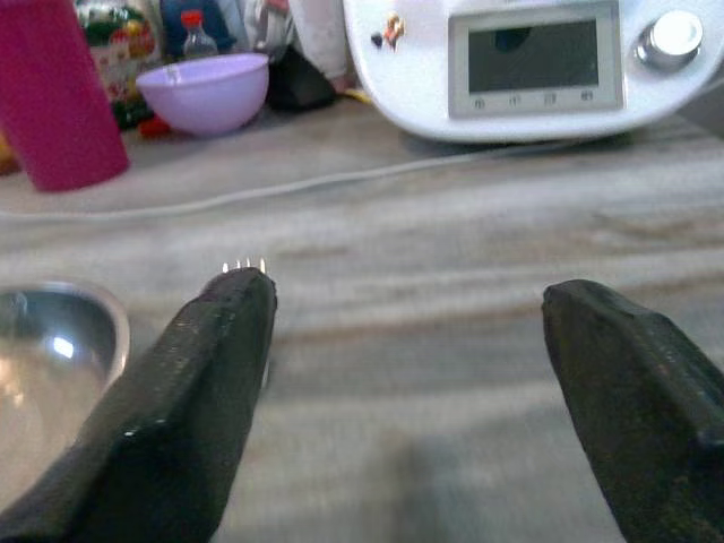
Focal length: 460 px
Measured from the camera, pixel 703,43 is 30.0 centimetres away.
As the crow flies, pixel 153,160 to pixel 301,316 is 31.6 centimetres.
Relative to the camera, pixel 301,316 sits at a depth of 21.5 centimetres.
Measured from the camera, the farther of pixel 450,175 and pixel 365,319 is pixel 450,175.
